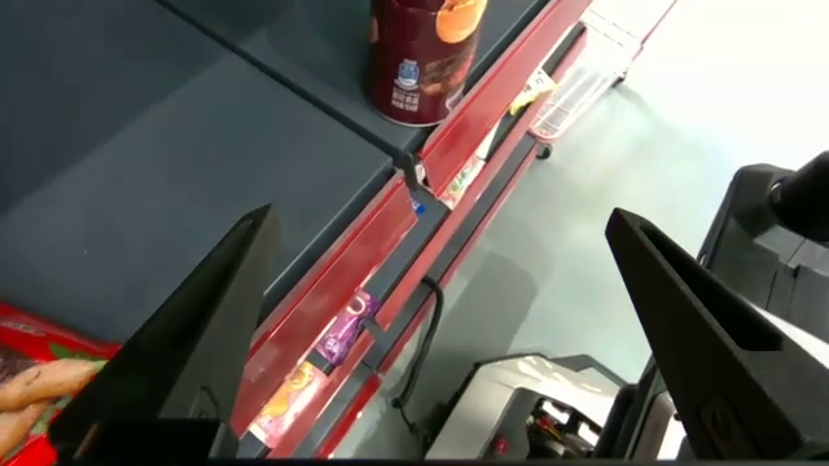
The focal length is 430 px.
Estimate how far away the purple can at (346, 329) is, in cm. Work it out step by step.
Actual span ≈ 10.6 cm
Edge pixels: (326, 357), (370, 297)
Apparent span = sqrt((370 - 326)^2 + (357 - 297)^2) = 74 px
Distance from the camera = focal length * actual span / apparent span = 430 * 10.6 / 74 = 61.6 cm
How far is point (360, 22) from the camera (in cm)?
31.1
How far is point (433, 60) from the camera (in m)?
0.231
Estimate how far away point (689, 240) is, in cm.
138.8
